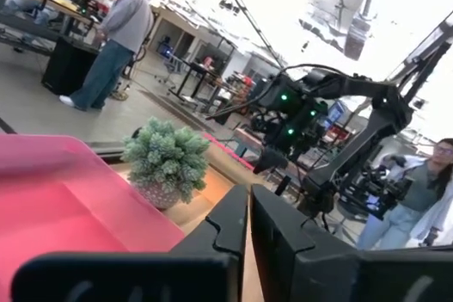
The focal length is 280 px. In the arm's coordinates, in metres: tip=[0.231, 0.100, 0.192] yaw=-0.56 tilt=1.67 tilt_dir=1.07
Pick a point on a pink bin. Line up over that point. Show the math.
Pink bin: at (27, 206)
Going straight down, the gripper lands: below the image
Offset right in the image: about -0.167 m
Offset up in the image: about 0.204 m
Image right, in the arm's axes = (cos(yaw), sin(yaw)) = (cos(-0.56), sin(-0.56)) = (0.847, -0.531)
Image up, in the arm's axes = (-sin(yaw), cos(yaw)) = (0.531, 0.847)
Move = offset right * image right + offset up * image up = -0.167 * (0.847, -0.531) + 0.204 * (0.531, 0.847) = (-0.033, 0.261) m
New position = tip + move = (0.231, 0.100) + (-0.033, 0.261) = (0.198, 0.361) m
Distance to move = sqrt((-0.033)^2 + 0.261^2) = 0.263 m
Lined up before the move (within 0.02 m)? 0.263 >= 0.02, so no
